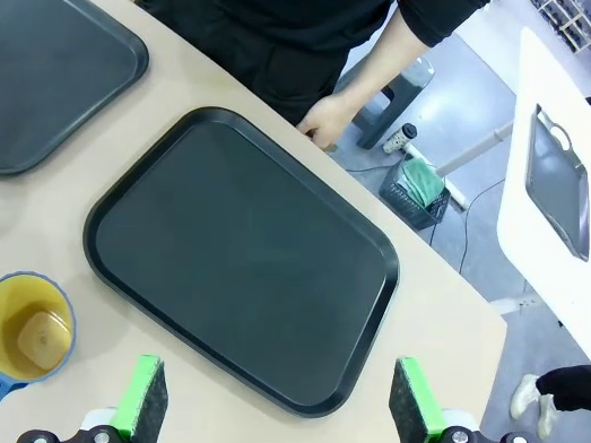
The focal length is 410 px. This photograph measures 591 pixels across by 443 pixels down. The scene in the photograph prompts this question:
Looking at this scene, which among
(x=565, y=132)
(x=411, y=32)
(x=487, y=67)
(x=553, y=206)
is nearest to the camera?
(x=411, y=32)

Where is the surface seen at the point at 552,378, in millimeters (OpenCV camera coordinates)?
(1326, 782, 1689)

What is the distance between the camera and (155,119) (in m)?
0.462

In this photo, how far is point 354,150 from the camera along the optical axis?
1.837 meters

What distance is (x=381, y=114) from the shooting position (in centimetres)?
185.2

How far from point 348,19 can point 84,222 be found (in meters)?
0.403

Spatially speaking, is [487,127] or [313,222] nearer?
[313,222]

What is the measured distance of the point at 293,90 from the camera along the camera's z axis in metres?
0.579

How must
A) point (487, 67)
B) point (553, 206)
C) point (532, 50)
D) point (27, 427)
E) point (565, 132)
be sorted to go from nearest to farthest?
point (27, 427) → point (553, 206) → point (565, 132) → point (532, 50) → point (487, 67)

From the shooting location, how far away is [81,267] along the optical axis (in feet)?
1.204

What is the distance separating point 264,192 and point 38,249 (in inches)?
10.51

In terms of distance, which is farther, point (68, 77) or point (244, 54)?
point (244, 54)

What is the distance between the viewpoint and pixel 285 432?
39.9 cm

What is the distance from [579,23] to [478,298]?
6.459 metres

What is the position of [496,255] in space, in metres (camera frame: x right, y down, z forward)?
(1.093, 0.176, 2.024)

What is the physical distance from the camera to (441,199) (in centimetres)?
181.2

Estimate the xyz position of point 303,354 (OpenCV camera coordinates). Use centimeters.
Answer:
(0.9, 14.8, 43.8)

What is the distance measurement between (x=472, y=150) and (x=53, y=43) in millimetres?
1717

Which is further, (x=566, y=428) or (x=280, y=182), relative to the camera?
(x=566, y=428)

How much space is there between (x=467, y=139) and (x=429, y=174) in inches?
26.48

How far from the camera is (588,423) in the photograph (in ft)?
6.757

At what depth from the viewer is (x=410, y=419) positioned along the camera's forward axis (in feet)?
0.343

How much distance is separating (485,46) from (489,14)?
0.865 metres
